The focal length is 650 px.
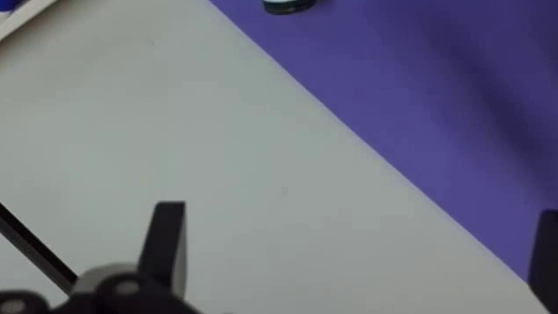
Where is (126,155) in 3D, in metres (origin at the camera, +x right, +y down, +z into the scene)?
(-0.087, -0.001, 0.362)

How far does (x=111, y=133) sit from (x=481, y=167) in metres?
0.20

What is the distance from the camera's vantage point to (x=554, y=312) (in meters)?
0.15

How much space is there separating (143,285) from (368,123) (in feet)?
0.74

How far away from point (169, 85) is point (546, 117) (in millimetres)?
185

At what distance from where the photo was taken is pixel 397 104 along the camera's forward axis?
320 mm

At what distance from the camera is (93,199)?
0.38 m

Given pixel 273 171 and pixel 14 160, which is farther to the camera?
pixel 14 160

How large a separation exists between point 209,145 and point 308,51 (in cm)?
7.8

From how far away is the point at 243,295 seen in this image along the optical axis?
405 millimetres

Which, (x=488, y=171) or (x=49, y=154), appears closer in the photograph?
(x=488, y=171)

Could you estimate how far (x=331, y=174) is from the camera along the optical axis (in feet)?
1.14

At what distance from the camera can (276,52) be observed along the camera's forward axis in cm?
31.4

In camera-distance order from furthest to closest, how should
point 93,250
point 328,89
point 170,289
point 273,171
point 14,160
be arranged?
point 93,250 → point 14,160 → point 273,171 → point 328,89 → point 170,289

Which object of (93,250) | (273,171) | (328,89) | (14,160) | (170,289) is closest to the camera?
(170,289)

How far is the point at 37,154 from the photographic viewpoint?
0.37 m

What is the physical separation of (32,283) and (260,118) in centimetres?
21.0

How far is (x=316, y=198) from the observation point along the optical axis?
35.8cm

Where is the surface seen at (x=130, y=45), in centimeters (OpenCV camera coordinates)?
(-7.6, -5.7, 32.6)

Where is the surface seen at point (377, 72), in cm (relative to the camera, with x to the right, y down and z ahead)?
(4.7, -4.0, 31.3)

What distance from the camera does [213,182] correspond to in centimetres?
36.2

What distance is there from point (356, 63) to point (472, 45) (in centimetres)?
5.3
